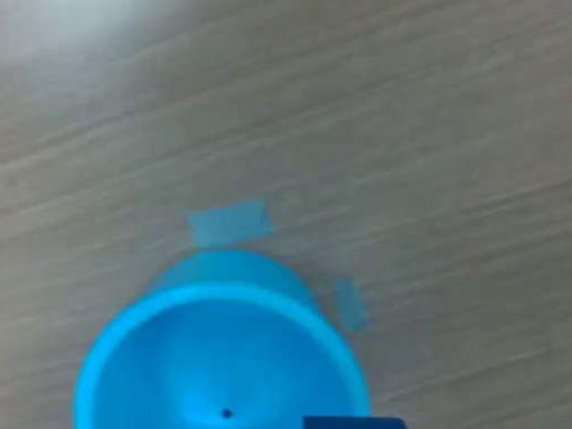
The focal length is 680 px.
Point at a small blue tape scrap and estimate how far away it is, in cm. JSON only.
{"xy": [217, 226], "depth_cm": 29.1}
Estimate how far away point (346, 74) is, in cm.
27.2
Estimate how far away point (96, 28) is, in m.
0.272
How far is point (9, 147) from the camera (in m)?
0.286
